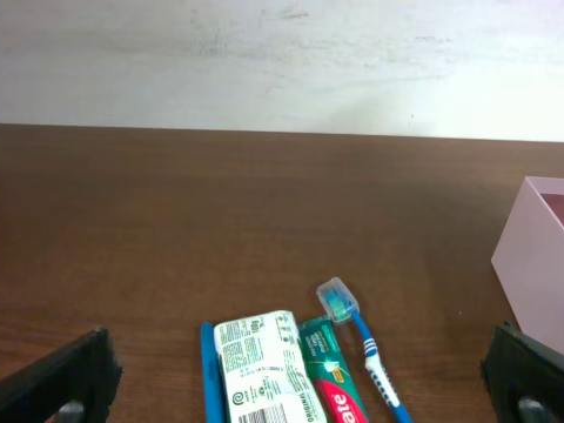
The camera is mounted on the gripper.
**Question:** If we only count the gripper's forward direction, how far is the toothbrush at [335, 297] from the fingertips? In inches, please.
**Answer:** Around 6.9 in to go.

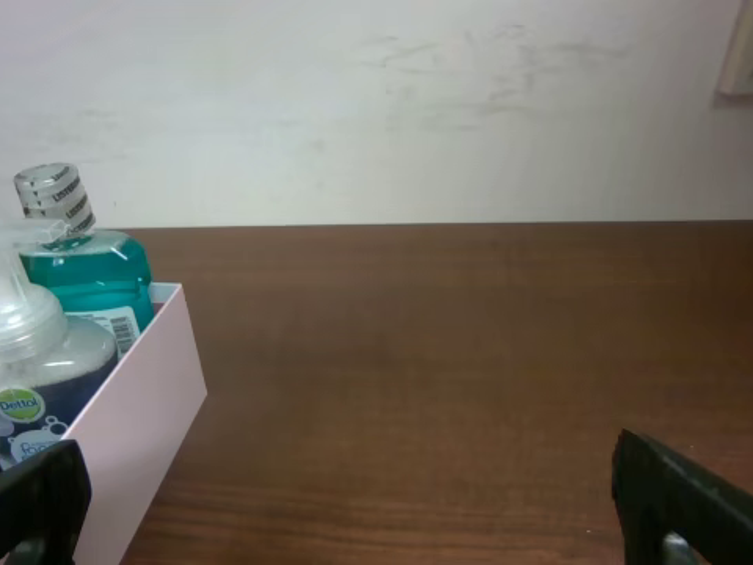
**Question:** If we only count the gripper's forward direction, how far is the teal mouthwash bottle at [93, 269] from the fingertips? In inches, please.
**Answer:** Around 7.1 in to go.

